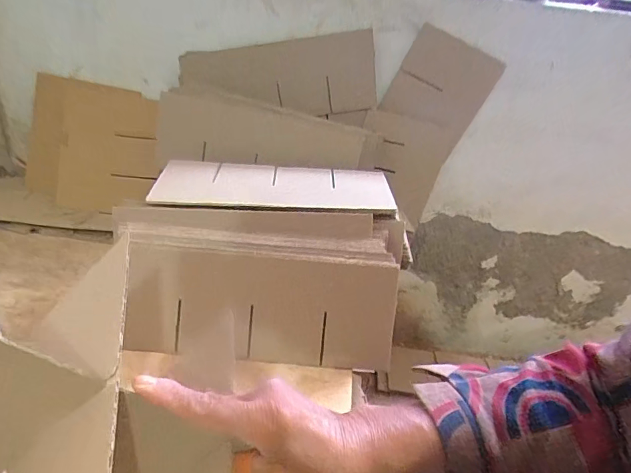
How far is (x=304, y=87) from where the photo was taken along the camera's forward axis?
31.98 inches

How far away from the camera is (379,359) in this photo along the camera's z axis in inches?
21.73

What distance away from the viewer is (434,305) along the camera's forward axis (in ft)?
3.472

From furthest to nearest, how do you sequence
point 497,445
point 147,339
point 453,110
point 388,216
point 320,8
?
point 453,110, point 320,8, point 388,216, point 147,339, point 497,445

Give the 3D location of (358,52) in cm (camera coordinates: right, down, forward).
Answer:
(7.7, -32.7, 77.0)

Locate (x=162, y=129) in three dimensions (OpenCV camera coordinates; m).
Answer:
(-0.288, -0.202, 0.807)

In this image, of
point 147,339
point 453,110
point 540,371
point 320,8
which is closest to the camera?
point 540,371

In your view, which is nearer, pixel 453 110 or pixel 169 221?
pixel 169 221

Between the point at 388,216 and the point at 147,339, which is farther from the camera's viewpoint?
the point at 388,216

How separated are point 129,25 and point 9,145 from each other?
351mm

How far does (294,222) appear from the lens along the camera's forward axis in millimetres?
583

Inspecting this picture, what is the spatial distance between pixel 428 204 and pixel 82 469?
785mm

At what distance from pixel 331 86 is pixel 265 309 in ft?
1.441

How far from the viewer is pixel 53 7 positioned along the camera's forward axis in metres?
0.824

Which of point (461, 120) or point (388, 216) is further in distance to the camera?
point (461, 120)

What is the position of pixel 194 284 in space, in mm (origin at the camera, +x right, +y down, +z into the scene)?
(-150, 60, 538)

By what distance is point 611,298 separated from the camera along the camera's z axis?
1.007 meters

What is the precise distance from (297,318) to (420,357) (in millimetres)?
639

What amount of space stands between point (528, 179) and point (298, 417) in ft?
2.625

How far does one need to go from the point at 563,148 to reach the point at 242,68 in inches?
25.13

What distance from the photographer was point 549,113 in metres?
0.836

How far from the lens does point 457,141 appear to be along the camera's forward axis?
2.830 feet

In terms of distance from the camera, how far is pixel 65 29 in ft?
2.902
